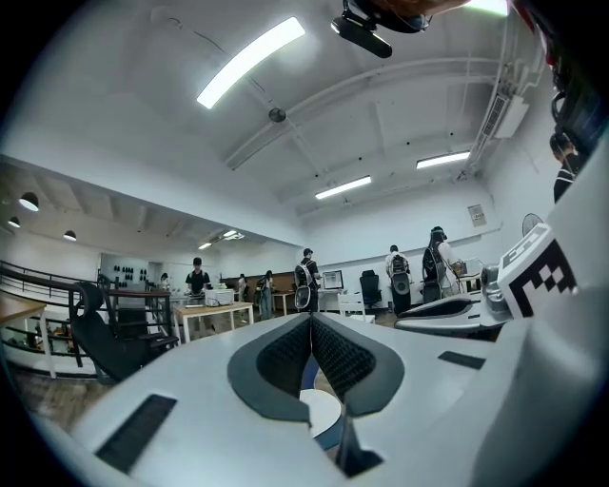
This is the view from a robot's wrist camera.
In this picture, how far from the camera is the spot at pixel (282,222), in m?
3.67m.

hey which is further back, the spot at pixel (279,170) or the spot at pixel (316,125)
The spot at pixel (279,170).

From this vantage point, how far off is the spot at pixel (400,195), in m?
3.25m.

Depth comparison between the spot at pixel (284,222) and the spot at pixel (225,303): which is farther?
The spot at pixel (284,222).

